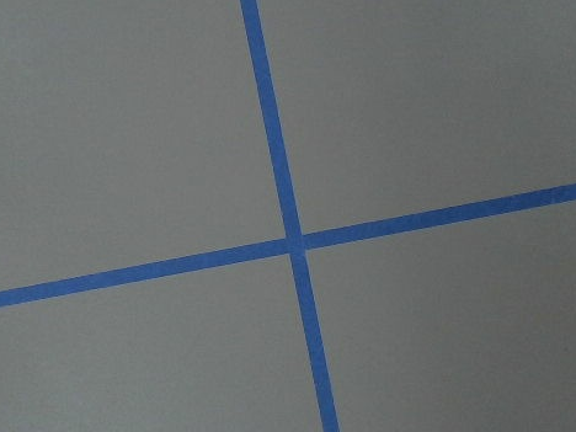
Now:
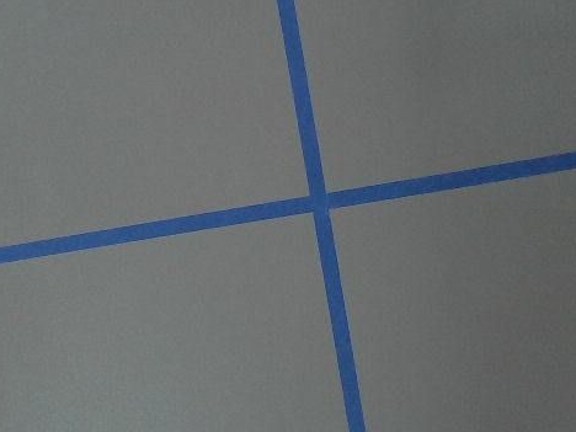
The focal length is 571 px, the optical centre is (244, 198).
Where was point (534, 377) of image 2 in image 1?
[507, 408]
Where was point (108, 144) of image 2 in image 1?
[94, 192]
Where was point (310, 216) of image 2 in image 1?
[287, 257]
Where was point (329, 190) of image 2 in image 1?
[304, 231]
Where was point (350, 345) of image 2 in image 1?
[329, 380]
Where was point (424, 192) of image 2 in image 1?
[395, 232]
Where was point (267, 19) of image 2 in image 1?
[242, 71]
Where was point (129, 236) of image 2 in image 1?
[115, 280]
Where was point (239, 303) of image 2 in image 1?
[221, 342]
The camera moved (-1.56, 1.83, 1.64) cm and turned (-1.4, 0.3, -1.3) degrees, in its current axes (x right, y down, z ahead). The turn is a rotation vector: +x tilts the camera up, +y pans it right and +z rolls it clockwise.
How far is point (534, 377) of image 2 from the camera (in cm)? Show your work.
Same point in image 1: (507, 408)
Lens distortion: small
Corrected for the turn = (507, 408) rotated by (1.4, -0.3, 1.3) degrees = (496, 398)
Disparity in x = 496 - 534 = -38 px
Pixels from centre = 496 - 244 = 252 px
Depth = (focal length * move right - pixels from centre * move ahead) / disparity = (571 * (-1.56) - 252 * 1.64) / (-38) = (-890.76 - 413.28) / (-38) = -1304.04 / (-38) = 34.3 cm
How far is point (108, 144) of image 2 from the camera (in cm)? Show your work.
Same point in image 1: (94, 192)
Lens distortion: small
Corrected for the turn = (94, 192) rotated by (1.4, -0.3, 1.3) degrees = (91, 175)
Disparity in y = 175 - 144 = 31 px
Pixels from centre = 175 - 198 = -23 px
Depth = (focal length * move down - pixels from centre * move ahead) / disparity = (571 * 1.83 - (-23) * 1.64) / 31 = (1044.93 - (-37.72)) / 31 = 1082.65 / 31 = 34.9 cm
